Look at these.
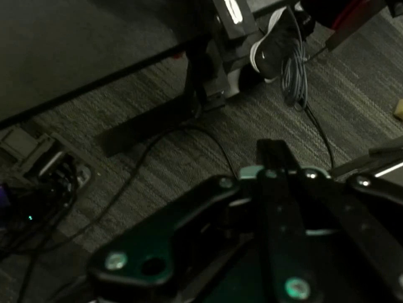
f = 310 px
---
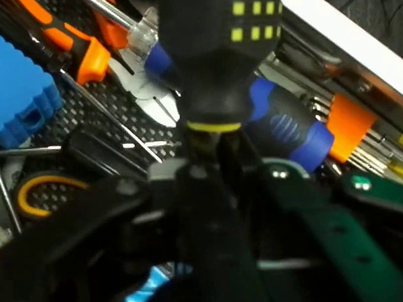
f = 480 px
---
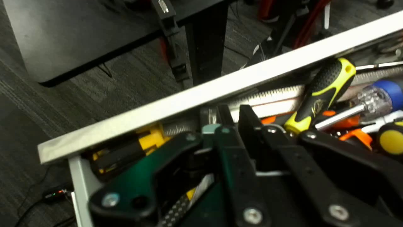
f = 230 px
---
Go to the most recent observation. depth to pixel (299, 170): 89 millimetres
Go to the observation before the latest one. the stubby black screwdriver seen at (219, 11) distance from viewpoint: 139 millimetres
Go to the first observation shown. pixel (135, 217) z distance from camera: 915 millimetres
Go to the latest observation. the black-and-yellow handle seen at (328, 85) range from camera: 197 millimetres
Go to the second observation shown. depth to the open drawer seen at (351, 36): 361 millimetres
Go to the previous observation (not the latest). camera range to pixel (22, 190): 316 millimetres
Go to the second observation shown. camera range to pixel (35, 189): 325 millimetres
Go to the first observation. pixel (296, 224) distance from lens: 81 millimetres
